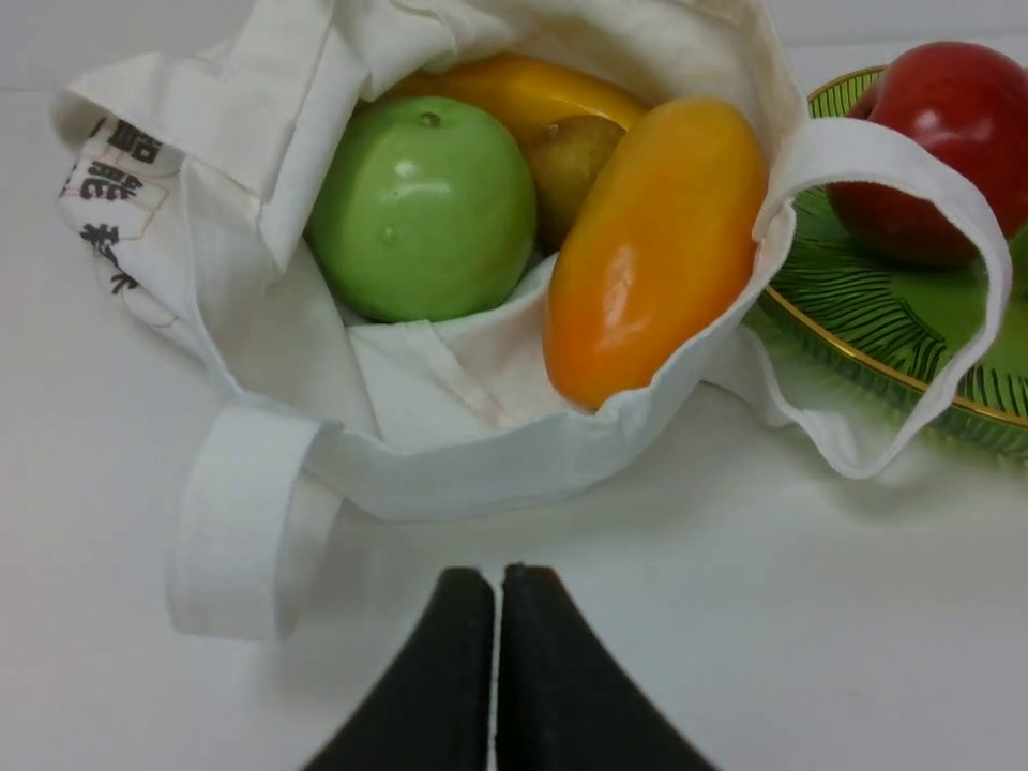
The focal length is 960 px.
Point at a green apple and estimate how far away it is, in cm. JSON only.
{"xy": [422, 215], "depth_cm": 31.1}
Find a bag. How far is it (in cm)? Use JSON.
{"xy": [403, 419], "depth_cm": 31.9}
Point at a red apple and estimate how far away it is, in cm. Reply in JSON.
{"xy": [983, 119], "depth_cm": 33.0}
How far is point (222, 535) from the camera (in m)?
0.23
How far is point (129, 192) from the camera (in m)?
0.28
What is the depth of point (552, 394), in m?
0.33
